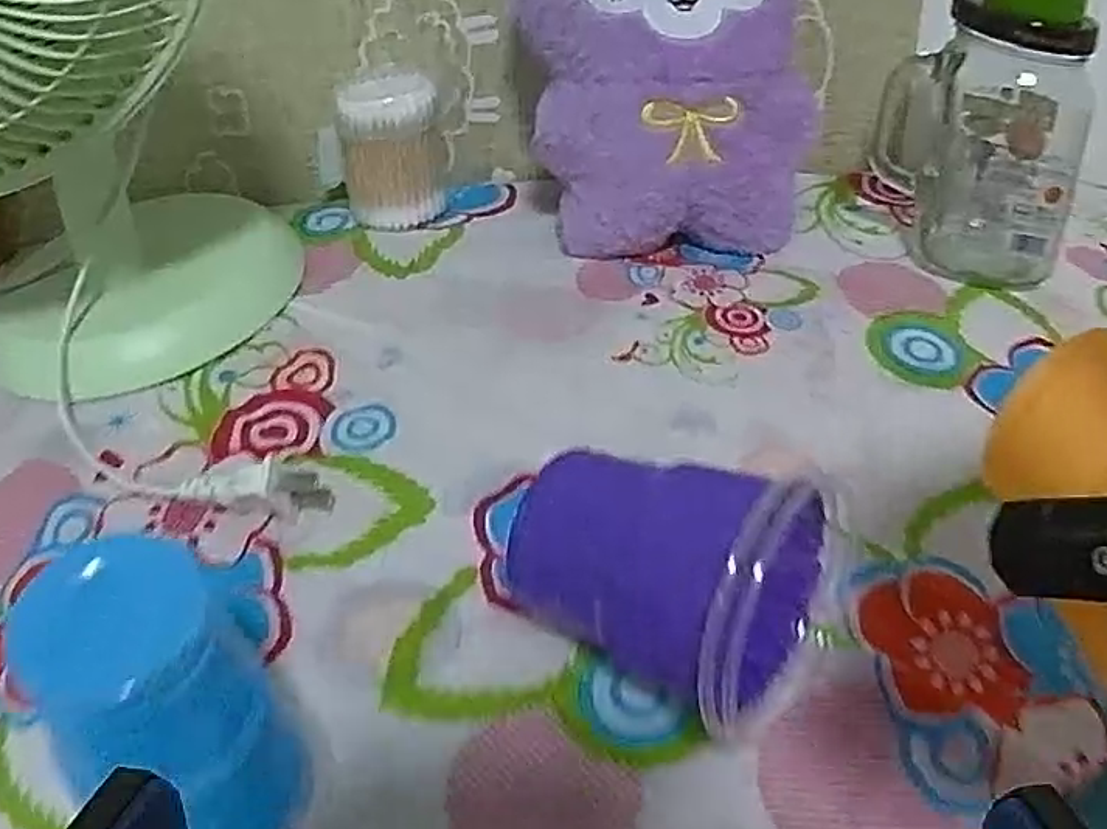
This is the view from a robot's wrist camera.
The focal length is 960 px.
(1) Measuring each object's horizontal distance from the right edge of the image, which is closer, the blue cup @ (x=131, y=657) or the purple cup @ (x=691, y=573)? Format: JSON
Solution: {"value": "the purple cup"}
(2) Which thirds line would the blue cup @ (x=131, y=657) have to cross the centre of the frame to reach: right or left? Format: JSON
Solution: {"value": "right"}
